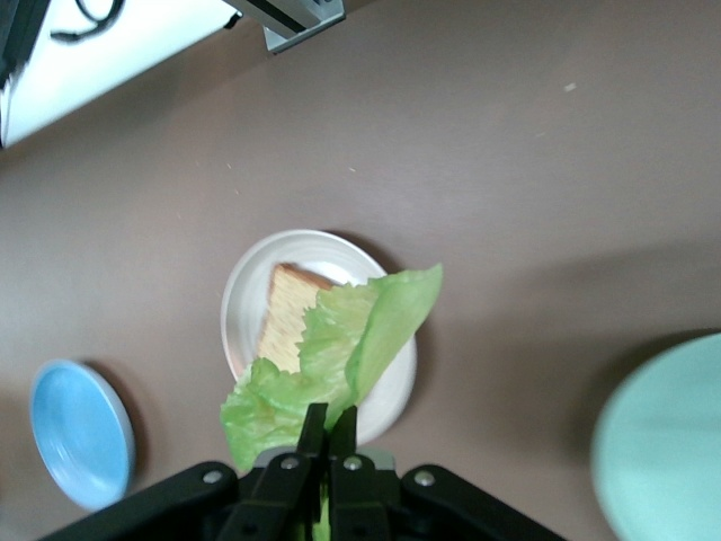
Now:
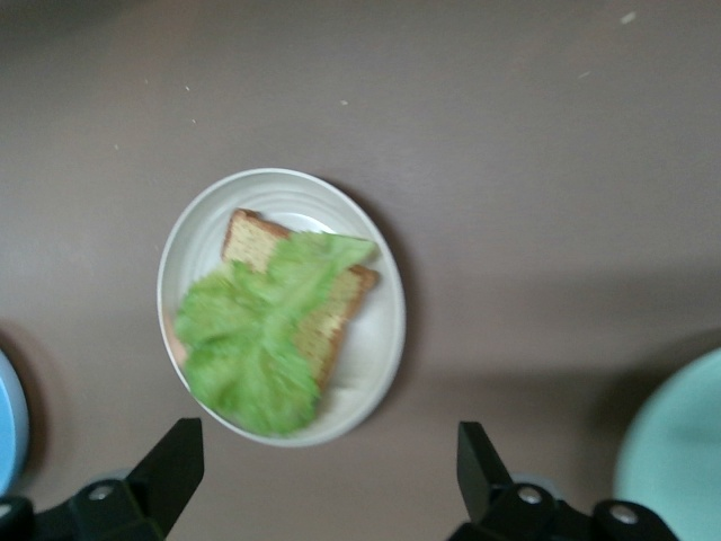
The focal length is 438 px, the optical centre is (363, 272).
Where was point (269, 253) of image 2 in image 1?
[305, 297]
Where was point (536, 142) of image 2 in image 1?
[508, 192]
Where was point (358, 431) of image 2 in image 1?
[390, 432]
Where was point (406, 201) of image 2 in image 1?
[409, 245]
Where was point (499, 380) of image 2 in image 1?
[498, 386]
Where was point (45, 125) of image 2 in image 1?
[123, 202]
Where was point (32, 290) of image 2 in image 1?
[125, 332]
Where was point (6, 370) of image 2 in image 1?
[112, 397]
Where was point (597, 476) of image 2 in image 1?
[585, 460]
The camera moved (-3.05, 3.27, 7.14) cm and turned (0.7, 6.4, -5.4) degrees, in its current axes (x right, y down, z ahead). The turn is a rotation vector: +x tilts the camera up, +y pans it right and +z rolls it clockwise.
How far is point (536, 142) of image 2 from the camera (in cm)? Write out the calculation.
Match in image 1: (508, 192)
Lens distortion: small
With the camera's turn undone = (508, 192) rotated by (-0.7, -6.4, 5.4) degrees = (462, 211)
Parallax in x = 462 - 536 = -74 px
Pixels from centre = 462 - 363 = 99 px
Depth = (focal length * move right - pixels from centre * move ahead) / parallax = (438 * (-3.05) - 99 * 7.14) / (-74) = (-1335.9 - 706.86) / (-74) = -2042.76 / (-74) = 27.6 cm
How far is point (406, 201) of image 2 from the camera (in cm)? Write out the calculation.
Match in image 1: (409, 245)
Lens distortion: small
With the camera's turn undone = (409, 245) rotated by (-0.7, -6.4, 5.4) degrees = (362, 253)
Parallax in y = 253 - 201 = 52 px
Pixels from centre = 253 - 272 = -19 px
Depth = (focal length * move down - pixels from centre * move ahead) / parallax = (438 * 3.27 - (-19) * 7.14) / 52 = (1432.26 - (-135.66)) / 52 = 1567.92 / 52 = 30.2 cm
